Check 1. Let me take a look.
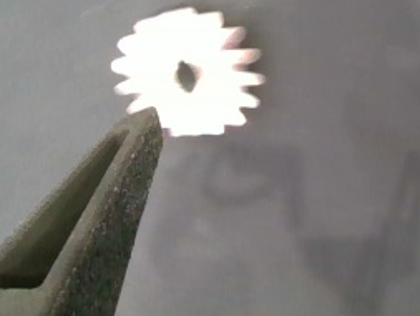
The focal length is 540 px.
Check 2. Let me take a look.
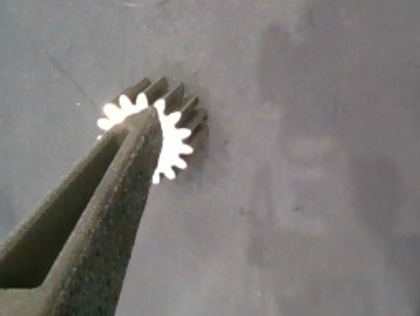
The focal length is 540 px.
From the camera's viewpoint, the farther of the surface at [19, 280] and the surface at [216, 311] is the surface at [216, 311].
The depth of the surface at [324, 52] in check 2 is 0.27 meters.
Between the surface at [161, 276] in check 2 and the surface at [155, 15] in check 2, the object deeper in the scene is the surface at [161, 276] in check 2.
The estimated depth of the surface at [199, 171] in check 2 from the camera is 0.32 meters.
